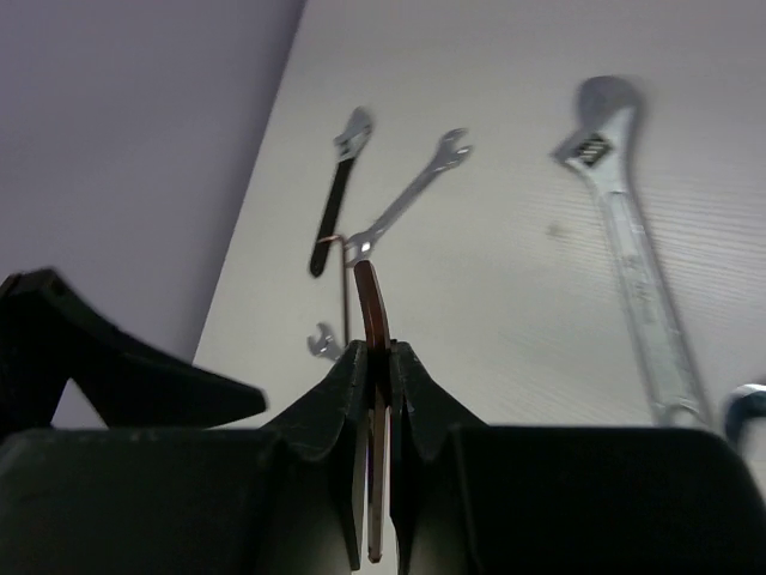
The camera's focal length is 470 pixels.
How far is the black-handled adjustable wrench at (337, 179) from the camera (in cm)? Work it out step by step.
Real size ≈ 17.4 cm
Edges: (310, 259), (362, 108)
Size in pixels = √((362 − 310)² + (259 − 108)²) = 160 px
Depth = focal length × real size / size in pixels = 470 × 17.4 / 160 = 51.1 cm
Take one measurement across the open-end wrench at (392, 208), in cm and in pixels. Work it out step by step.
Real size ≈ 14.5 cm
Edges: (352, 249), (455, 146)
Size in pixels = √((455 − 352)² + (249 − 146)²) = 146 px
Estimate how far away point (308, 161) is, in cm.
57.8
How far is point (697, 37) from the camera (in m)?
0.296
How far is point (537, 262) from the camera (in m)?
0.343
